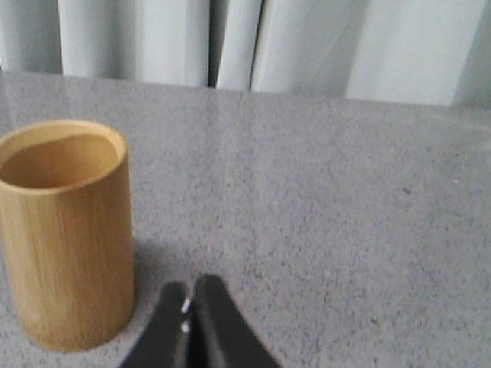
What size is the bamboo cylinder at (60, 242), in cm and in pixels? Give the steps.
Physical size ≈ 14.5 cm
Edges: (54, 121), (66, 351)
Size in the image = √((66 − 54)² + (351 − 121)²) = 230 px
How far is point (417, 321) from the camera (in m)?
0.402
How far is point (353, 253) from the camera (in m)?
0.460
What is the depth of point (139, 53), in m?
0.739
